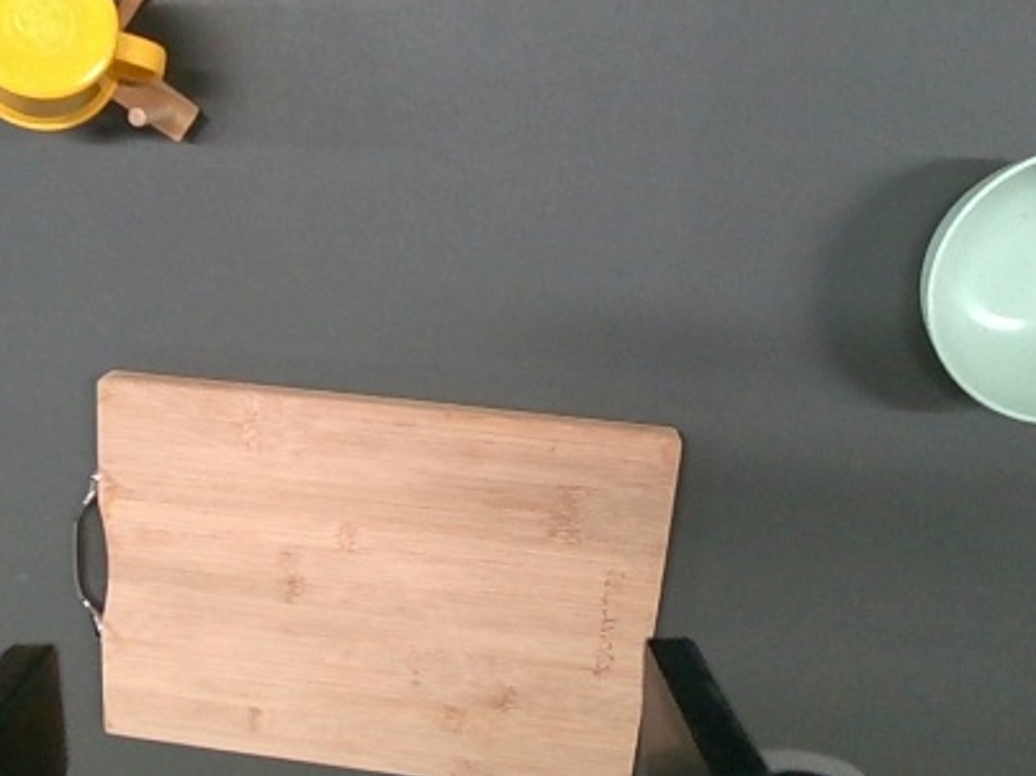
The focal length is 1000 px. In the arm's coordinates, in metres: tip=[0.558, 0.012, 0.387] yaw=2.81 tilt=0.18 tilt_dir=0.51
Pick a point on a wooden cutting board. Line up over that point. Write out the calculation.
Wooden cutting board: at (392, 587)
Going straight down, the gripper lands at: (483, 287)
Offset right in the picture ≈ -0.053 m
Offset up in the picture ≈ -0.175 m
Picture right, in the arm's axes = (cos(yaw), sin(yaw)) = (cos(2.81), sin(2.81)) = (-0.946, 0.326)
Picture up, in the arm's axes = (-sin(yaw), cos(yaw)) = (-0.326, -0.946)
Move = offset right × picture right + offset up × picture up = -0.053 × (-0.946, 0.326) + (-0.175) × (-0.326, -0.946) = (0.107, 0.148) m
New position = tip + move = (0.558, 0.012) + (0.107, 0.148) = (0.665, 0.160) m
Distance to move = √(0.107² + 0.148²) = 0.183 m
Lined up before the move (within 0.02 m)? 0.183 ≥ 0.02, so no
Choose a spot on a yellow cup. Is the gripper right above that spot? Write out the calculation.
Yellow cup: at (42, 50)
Going straight down, the gripper lands at: (483, 287)
Offset right in the picture ≈ -0.186 m
Offset up in the picture ≈ 0.124 m
Picture right, in the arm's axes = (cos(yaw), sin(yaw)) = (cos(2.81), sin(2.81)) = (-0.946, 0.326)
Picture up, in the arm's axes = (-sin(yaw), cos(yaw)) = (-0.326, -0.946)
Move = offset right × picture right + offset up × picture up = -0.186 × (-0.946, 0.326) + 0.124 × (-0.326, -0.946) = (0.136, -0.178) m
New position = tip + move = (0.558, 0.012) + (0.136, -0.178) = (0.694, -0.166) m
Distance to move = √(0.136² + (-0.178)²) = 0.224 m
Lined up (within 0.02 m)? 0.224 ≥ 0.02, so no
